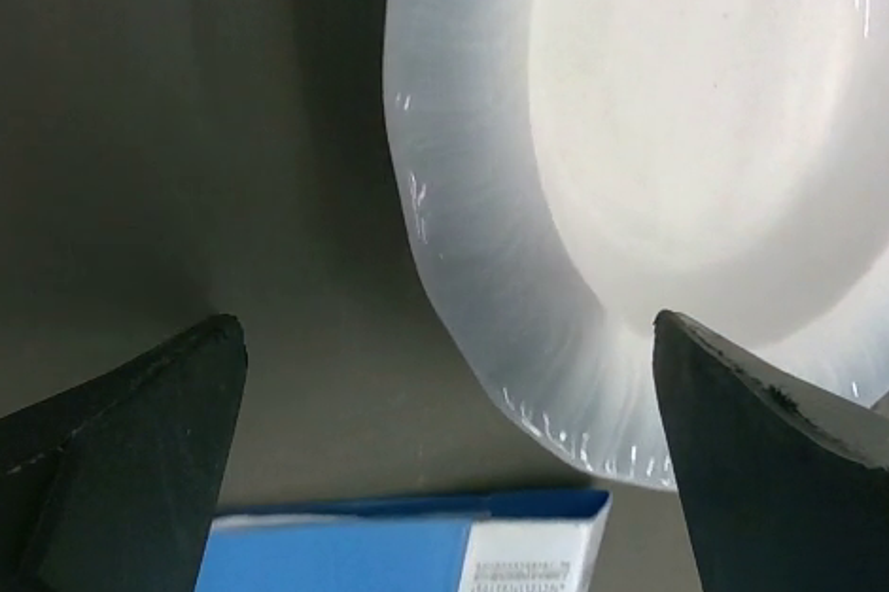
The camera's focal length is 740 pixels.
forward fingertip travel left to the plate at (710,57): 7 cm.
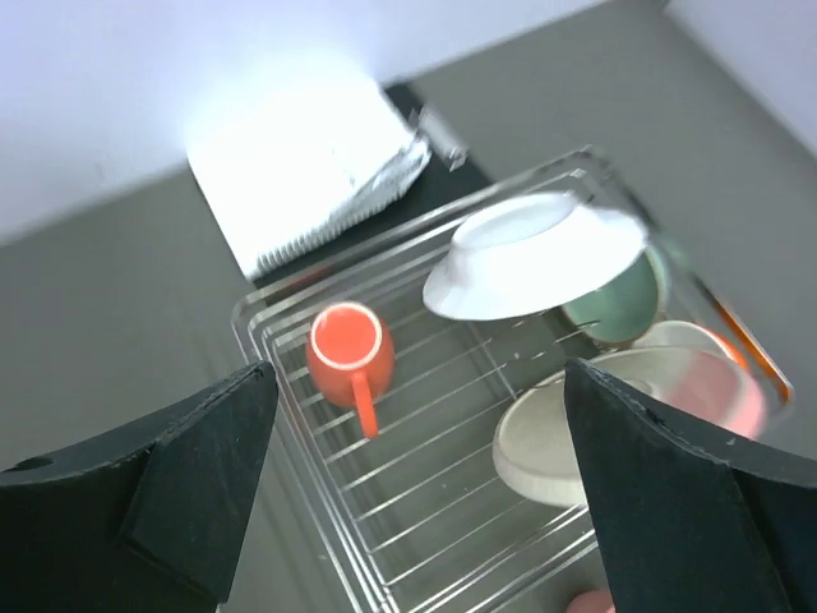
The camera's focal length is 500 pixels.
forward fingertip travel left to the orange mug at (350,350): 15 cm.
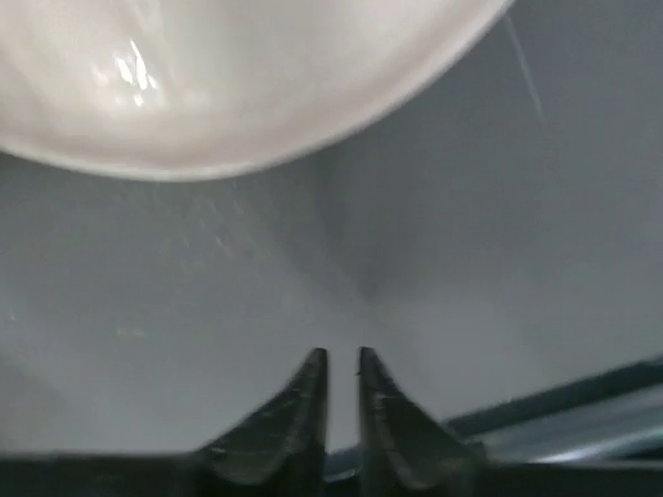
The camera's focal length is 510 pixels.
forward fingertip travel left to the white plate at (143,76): 4 cm.
